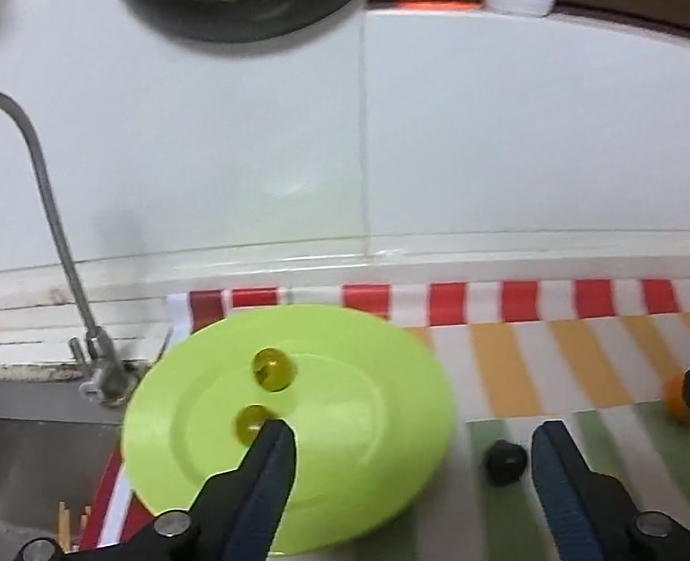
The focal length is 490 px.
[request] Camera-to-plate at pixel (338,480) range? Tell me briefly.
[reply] Roughly 0.273 m from the viewpoint.
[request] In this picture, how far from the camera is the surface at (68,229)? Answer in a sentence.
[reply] It's 0.408 m away.
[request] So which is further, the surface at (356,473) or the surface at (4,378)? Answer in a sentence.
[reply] It would be the surface at (4,378).
